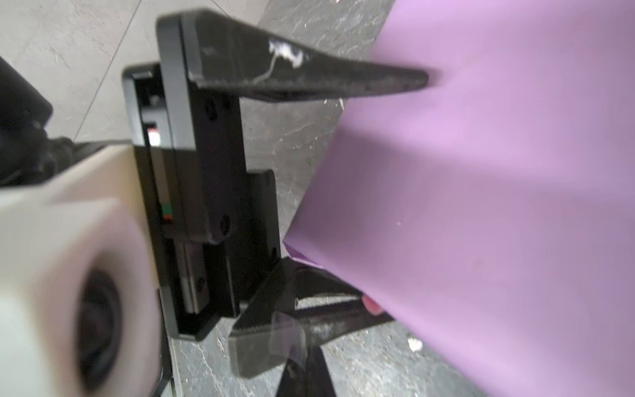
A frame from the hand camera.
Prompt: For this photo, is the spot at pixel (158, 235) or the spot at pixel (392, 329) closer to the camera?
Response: spot at pixel (158, 235)

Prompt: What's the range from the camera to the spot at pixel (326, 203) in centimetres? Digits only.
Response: 11.4

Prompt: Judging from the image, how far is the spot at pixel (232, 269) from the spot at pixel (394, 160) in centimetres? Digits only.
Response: 8.0

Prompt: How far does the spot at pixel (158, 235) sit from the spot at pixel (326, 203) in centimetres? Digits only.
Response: 6.5

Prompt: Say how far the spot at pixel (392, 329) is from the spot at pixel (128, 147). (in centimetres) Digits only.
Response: 15.2

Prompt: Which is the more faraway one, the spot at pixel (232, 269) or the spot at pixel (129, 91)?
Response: spot at pixel (232, 269)

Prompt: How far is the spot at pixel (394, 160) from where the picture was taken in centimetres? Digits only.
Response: 9.6

